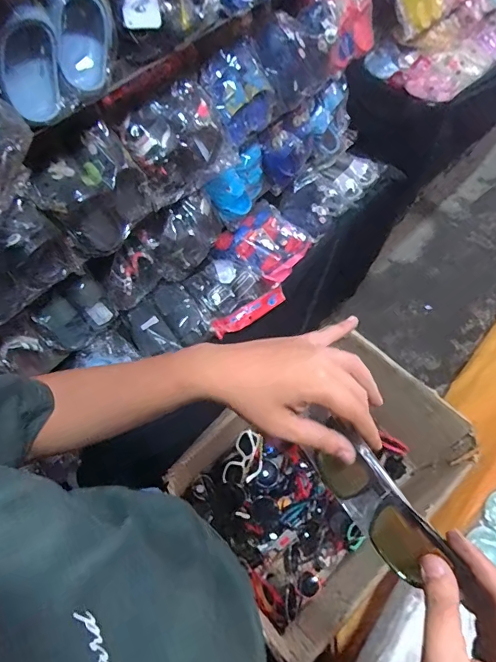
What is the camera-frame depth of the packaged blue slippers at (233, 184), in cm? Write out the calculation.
Opposite edges: (208, 196), (261, 152)
Physical size parallel to the image plane ≈ 16.9 cm
Apparent size = √((261 − 208)² + (196 − 152)²) = 69 px
Focal length ≈ 410 px
Distance = focal length × physical size ÷ apparent size = 410 × 16.9 ÷ 69 = 100.4 cm
